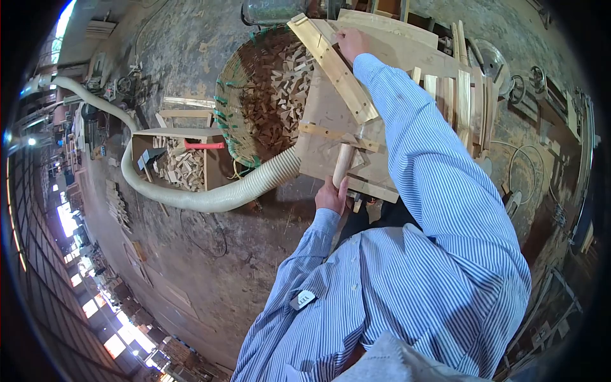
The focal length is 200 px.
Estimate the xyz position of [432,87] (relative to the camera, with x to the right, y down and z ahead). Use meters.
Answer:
(0.344, -0.289, 0.400)

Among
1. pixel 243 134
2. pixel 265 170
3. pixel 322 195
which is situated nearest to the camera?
pixel 322 195

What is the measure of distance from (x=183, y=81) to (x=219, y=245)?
1.922m

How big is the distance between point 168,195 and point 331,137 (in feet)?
4.205

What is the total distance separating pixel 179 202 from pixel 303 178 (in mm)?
967

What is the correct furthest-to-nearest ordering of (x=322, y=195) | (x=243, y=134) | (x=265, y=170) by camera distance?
(x=243, y=134) → (x=265, y=170) → (x=322, y=195)

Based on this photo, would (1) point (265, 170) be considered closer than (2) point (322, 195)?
No

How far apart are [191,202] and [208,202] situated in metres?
0.198

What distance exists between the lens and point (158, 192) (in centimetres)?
124.2

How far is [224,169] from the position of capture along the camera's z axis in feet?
4.339

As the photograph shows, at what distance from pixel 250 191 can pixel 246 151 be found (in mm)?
241

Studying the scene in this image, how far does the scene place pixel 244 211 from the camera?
5.725 feet

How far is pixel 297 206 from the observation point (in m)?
1.618

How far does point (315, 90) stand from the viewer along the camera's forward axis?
1.745ft

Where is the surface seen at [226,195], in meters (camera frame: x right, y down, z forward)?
(-0.403, 0.017, 0.928)

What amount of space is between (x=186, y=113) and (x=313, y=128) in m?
1.806

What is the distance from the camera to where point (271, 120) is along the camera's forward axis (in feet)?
3.817

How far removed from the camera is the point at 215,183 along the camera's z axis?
1.238 metres

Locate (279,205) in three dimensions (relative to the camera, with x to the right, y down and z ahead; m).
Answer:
(-0.229, 0.110, 1.667)

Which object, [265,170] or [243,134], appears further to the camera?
[243,134]

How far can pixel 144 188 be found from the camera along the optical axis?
1.334 meters

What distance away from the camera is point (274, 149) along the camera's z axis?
1181 millimetres
